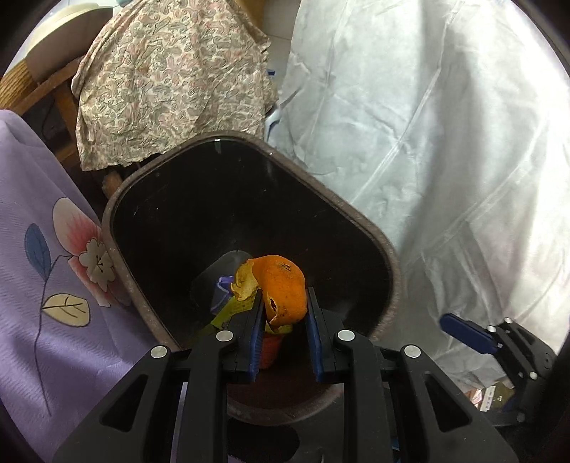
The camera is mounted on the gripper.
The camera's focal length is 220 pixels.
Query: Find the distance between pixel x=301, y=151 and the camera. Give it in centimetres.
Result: Estimated at 43.9 centimetres.
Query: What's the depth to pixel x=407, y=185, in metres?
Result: Looks like 0.290 metres.
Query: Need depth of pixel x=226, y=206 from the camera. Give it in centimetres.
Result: About 35.3 centimetres from the camera.
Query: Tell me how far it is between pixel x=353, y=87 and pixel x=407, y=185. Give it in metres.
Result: Close to 0.173 metres.
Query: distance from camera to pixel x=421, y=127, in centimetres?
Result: Pixel x=421, y=127 sits about 23.1 centimetres away.
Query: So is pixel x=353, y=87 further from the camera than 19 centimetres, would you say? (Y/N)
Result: Y
